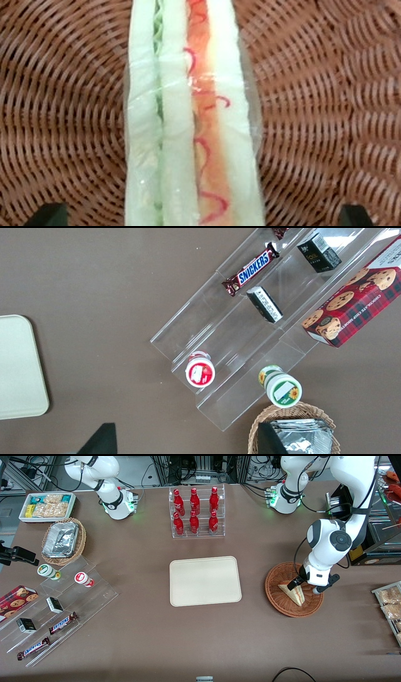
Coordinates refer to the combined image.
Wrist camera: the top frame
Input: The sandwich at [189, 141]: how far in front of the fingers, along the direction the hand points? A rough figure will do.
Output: around 1 centimeter
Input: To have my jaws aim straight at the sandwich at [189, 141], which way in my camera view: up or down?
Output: up
